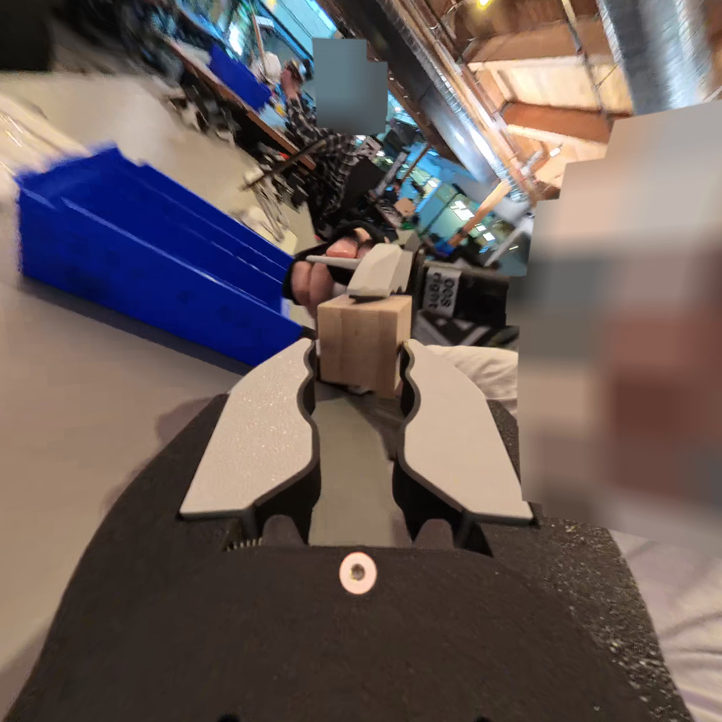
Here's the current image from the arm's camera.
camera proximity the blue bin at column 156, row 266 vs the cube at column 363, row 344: cube
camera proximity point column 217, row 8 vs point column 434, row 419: point column 434, row 419
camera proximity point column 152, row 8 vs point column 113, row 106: point column 113, row 106
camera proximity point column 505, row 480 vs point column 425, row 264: point column 505, row 480
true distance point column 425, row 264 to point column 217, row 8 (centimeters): 710.0
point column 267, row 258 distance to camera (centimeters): 52.9
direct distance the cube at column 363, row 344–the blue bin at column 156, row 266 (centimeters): 28.9
